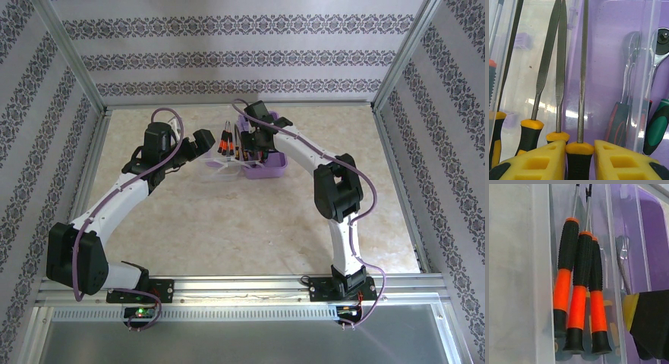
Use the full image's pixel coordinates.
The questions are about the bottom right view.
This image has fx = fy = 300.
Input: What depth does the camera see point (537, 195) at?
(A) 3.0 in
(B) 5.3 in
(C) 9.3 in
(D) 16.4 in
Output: C
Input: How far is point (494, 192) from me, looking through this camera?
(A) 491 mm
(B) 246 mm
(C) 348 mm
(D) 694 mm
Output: C
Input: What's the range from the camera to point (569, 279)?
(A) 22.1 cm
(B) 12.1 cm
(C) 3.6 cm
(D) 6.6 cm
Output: A
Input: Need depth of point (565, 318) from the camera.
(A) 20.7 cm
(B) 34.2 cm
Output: A
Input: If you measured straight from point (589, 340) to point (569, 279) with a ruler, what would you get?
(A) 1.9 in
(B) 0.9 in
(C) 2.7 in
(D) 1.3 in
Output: A
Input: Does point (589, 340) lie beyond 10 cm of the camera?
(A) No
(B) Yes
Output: B
